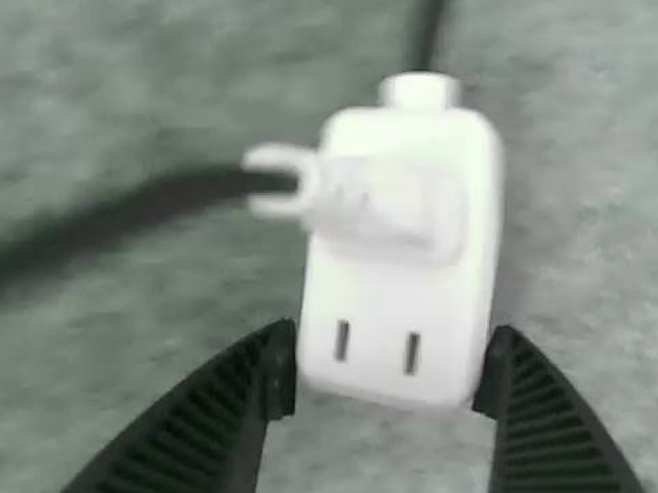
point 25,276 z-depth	12.0 centimetres
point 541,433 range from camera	9.4 centimetres
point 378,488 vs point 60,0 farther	point 378,488
